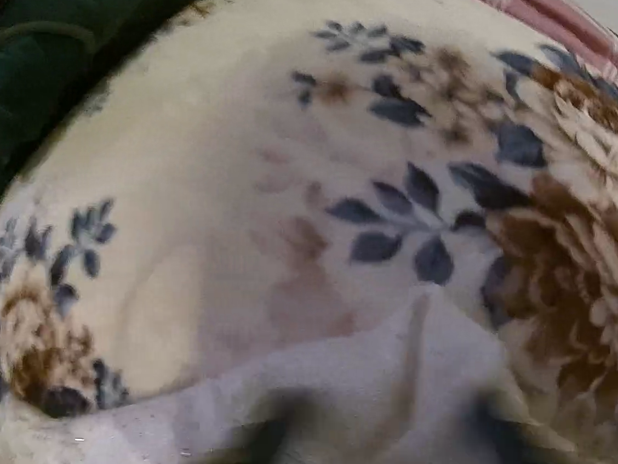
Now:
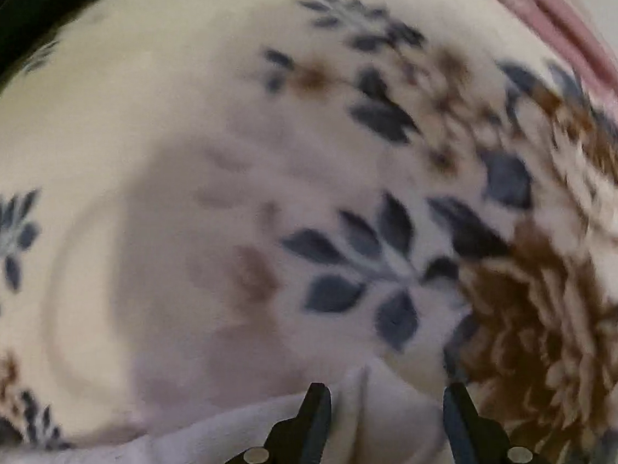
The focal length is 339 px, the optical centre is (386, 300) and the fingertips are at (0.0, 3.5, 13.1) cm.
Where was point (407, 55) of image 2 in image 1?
[411, 60]
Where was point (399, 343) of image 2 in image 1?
[437, 284]
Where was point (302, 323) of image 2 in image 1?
[350, 272]
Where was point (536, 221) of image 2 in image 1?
[552, 175]
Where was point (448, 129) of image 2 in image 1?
[457, 111]
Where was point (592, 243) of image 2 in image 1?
[614, 192]
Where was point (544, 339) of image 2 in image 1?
[581, 278]
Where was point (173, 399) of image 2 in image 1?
[237, 347]
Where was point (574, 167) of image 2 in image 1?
[582, 128]
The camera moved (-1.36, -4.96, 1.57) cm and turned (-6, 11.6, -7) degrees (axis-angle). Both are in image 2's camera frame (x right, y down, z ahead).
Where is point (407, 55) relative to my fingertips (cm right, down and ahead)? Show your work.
In image 1: (411, 60)
Lens distortion: too large to triangulate
Estimated depth ≈ 20.0 cm
Right of the camera ≈ 1.6 cm
Down from the camera ≈ -18.0 cm
Offset = (right, down, depth) − fingertips = (1.6, -18.0, 20.0) − (0.0, 3.5, 13.1) = (1.6, -21.5, 6.9) cm
Is that point where the fingertips would close? no
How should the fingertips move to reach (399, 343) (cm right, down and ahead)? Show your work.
In image 1: (437, 284)
Lens distortion: small
With the camera's turn undone = (437, 284) rotated by (6, -11.6, 7) degrees = (372, 251)
Disparity in y = 251 − 343 = -92 px
Pixels from centre = 251 − 300 = -49 px
Depth = (focal length × move down − pixels from centre × move ahead) ÷ disparity = (339 × (-4.96) − (-49) × 1.57) ÷ (-92) = (-1681.44 − (-76.93)) ÷ (-92) = -1604.51 ÷ (-92) = 17.4 cm
Right of the camera = (x − centre x) × depth ÷ focal length = (399 − 386) × 17.4 ÷ 339 = 0.7 cm
Down from the camera = (y − centre y) × depth ÷ focal length = (343 − 300) × 17.4 ÷ 339 = 2.2 cm
Offset = (right, down, depth) − fingertips = (0.7, 2.2, 17.4) − (0.0, 3.5, 13.1) = (0.7, -1.3, 4.3) cm
Is that point where the fingertips would close? no
